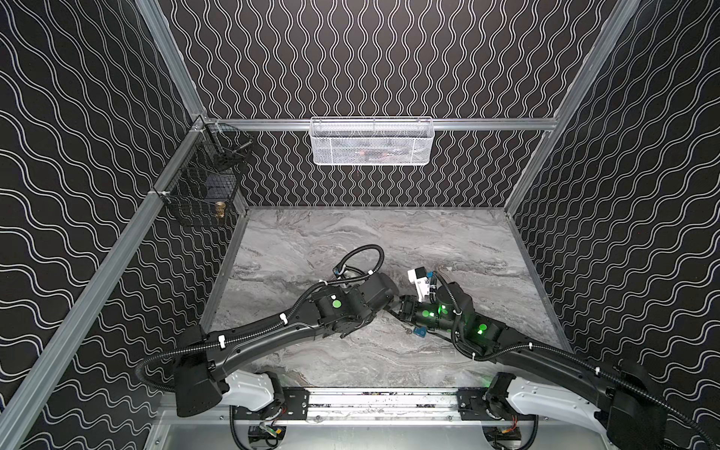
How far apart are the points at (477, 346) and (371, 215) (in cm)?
73.3
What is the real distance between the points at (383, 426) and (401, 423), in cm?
5.0
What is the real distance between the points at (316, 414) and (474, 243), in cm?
81.1
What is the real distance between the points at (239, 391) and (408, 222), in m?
0.855
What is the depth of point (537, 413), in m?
0.596
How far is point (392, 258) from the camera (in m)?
1.060
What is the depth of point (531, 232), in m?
1.116
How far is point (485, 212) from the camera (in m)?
1.207
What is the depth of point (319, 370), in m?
0.819
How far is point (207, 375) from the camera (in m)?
0.395
